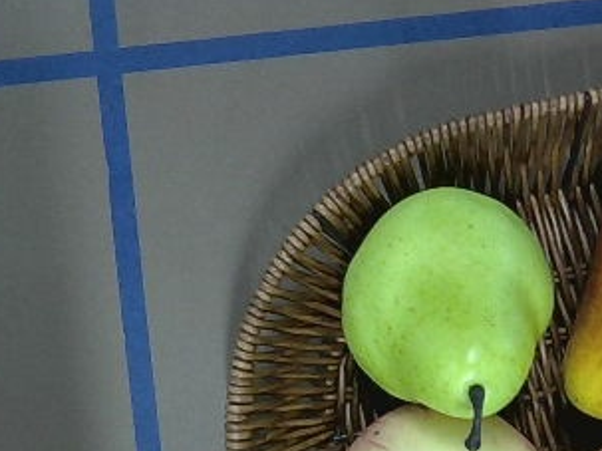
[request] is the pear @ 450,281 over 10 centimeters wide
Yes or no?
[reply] no
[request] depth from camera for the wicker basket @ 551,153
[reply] approximately 34.1 centimeters
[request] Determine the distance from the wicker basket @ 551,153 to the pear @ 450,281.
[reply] approximately 8.4 centimeters
